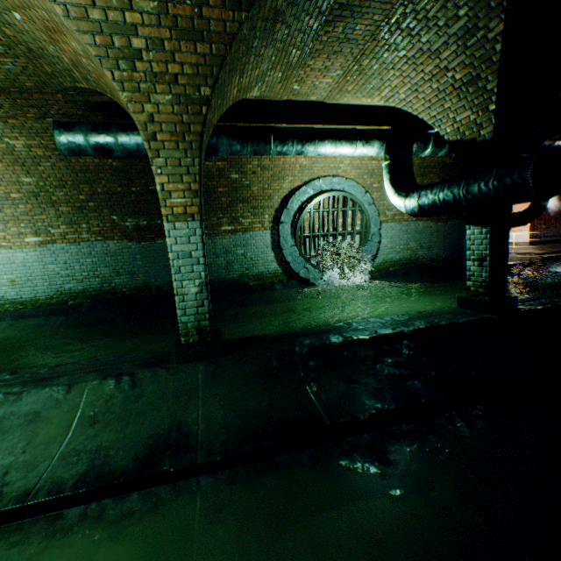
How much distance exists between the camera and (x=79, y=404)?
3.07 metres

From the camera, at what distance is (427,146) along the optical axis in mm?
6902

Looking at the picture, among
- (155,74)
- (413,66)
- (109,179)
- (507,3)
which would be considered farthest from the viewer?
(109,179)

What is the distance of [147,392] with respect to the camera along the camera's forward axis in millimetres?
3227

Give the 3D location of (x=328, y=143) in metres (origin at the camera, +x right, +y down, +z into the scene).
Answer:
(1.07, -3.07, 6.28)

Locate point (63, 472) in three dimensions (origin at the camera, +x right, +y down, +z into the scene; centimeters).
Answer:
(-183, 162, 237)

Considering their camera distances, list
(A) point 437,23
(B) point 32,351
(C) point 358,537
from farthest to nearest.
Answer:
(B) point 32,351 > (A) point 437,23 > (C) point 358,537

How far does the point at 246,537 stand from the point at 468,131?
5961 millimetres

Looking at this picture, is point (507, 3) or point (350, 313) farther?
point (350, 313)

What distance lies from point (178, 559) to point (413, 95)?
6.62 m

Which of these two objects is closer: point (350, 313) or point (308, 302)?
point (350, 313)

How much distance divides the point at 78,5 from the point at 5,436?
410cm

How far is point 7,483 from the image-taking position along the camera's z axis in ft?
7.54

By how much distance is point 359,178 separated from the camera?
8961 mm

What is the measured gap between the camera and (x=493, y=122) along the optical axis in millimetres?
4207

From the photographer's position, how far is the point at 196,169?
343cm

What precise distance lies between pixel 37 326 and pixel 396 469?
8.64m

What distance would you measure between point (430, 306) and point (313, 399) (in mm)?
5601

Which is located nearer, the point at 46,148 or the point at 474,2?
the point at 474,2

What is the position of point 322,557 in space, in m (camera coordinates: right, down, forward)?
(0.25, 1.69, 1.72)

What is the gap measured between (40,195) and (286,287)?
6.97 metres

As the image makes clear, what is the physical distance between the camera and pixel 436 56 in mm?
4137

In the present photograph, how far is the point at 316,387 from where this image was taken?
3342 millimetres
